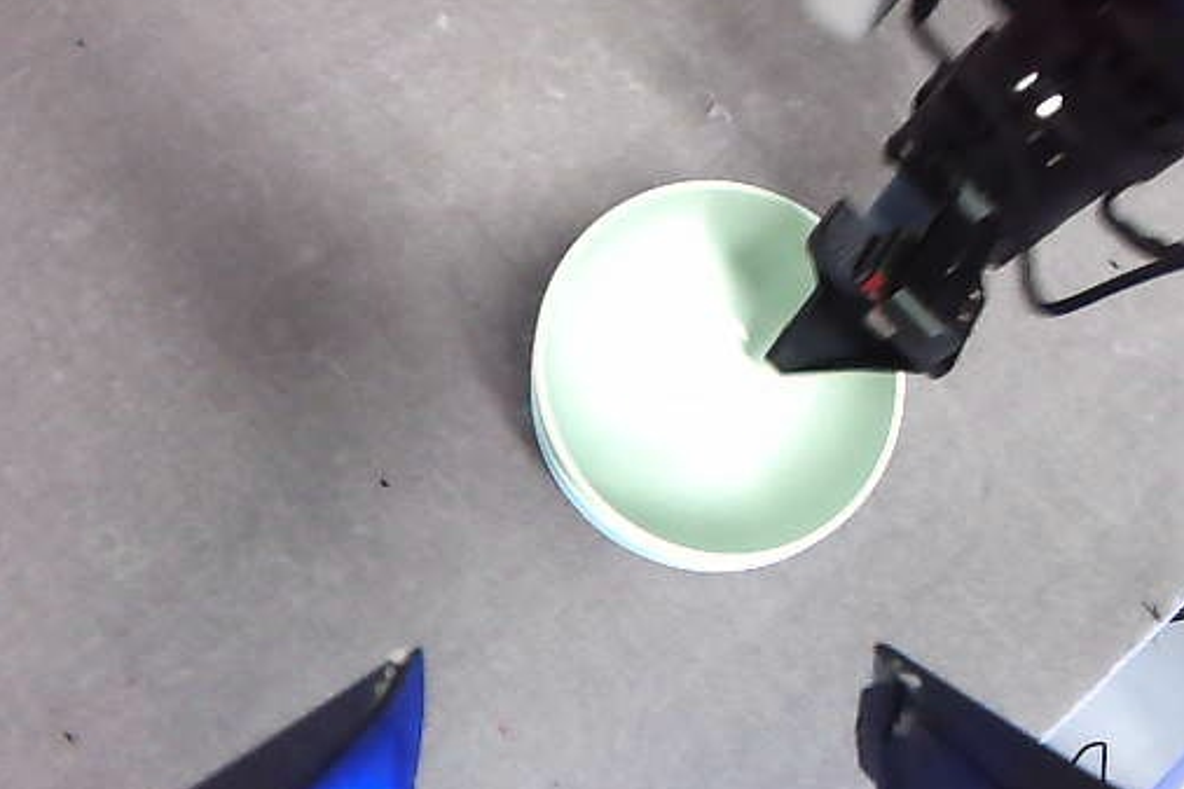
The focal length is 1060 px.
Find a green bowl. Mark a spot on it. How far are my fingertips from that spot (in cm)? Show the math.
Where the fingertips would meet: at (646, 684), depth ≈ 13.3 cm
Green bowl: at (705, 457), depth ≈ 43.6 cm
Forward = object depth - fingertip depth = 43.6 - 13.3 = 30.3 cm
Right of the fingertips ≈ 2.4 cm
Down from the fingertips ≈ -3.2 cm
Distance = sqrt(forward^2 + right^2 + down^2) = sqrt(30.3^2 + 2.4^2 + (-3.2)^2) = 30.6 cm
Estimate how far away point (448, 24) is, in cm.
49.4
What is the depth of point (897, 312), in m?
0.351
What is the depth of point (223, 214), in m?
0.457
